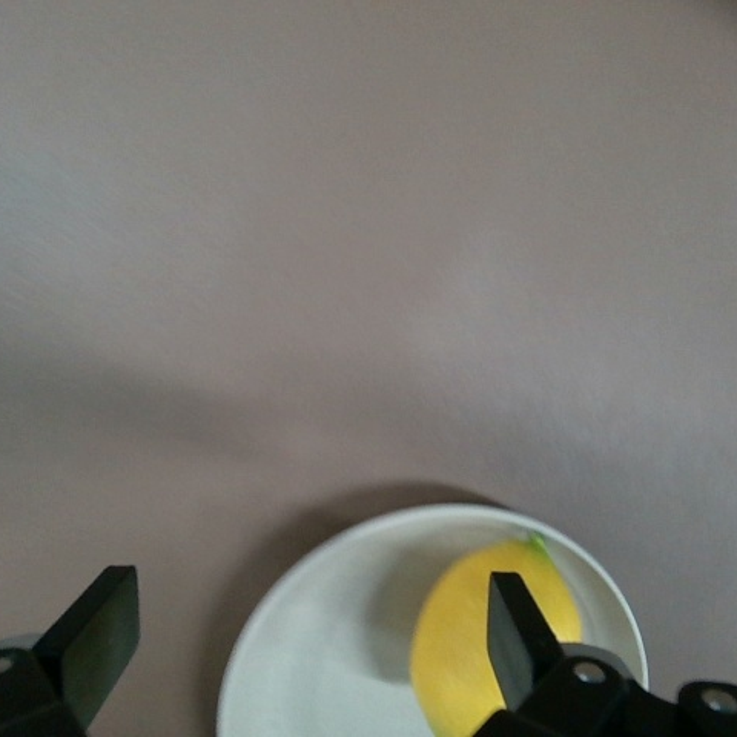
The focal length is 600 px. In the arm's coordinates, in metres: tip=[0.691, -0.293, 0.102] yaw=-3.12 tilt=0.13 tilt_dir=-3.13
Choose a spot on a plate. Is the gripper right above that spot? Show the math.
Plate: pixel (317, 662)
Spot straight below the gripper: (299, 491)
Error right in the image ~ 0.005 m
Error up in the image ~ -0.079 m
Image right, in the arm's axes = (cos(yaw), sin(yaw)) = (cos(-3.12), sin(-3.12)) = (-1.000, -0.022)
Image up, in the arm's axes = (-sin(yaw), cos(yaw)) = (0.022, -1.000)
Move = error right * image right + error up * image up = 0.005 * (-1.000, -0.022) + (-0.079) * (0.022, -1.000) = (-0.007, 0.079) m
Target = tip + move = (0.691, -0.293) + (-0.007, 0.079) = (0.684, -0.214) m
Length of the move = sqrt((-0.007)**2 + 0.079**2) = 0.079 m
Lined up (within 0.02 m)? 0.079 >= 0.02, so no
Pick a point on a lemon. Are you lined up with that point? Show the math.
Lemon: pixel (461, 653)
Spot straight below the gripper: (299, 491)
Error right in the image ~ 0.060 m
Error up in the image ~ -0.053 m
Image right, in the arm's axes = (cos(yaw), sin(yaw)) = (cos(-3.12), sin(-3.12)) = (-1.000, -0.022)
Image up, in the arm's axes = (-sin(yaw), cos(yaw)) = (0.022, -1.000)
Move = error right * image right + error up * image up = 0.060 * (-1.000, -0.022) + (-0.053) * (0.022, -1.000) = (-0.061, 0.052) m
Target = tip + move = (0.691, -0.293) + (-0.061, 0.052) = (0.630, -0.241) m
Length of the move = sqrt((-0.061)**2 + 0.052**2) = 0.080 m
Lined up (within 0.02 m)? 0.080 >= 0.02, so no
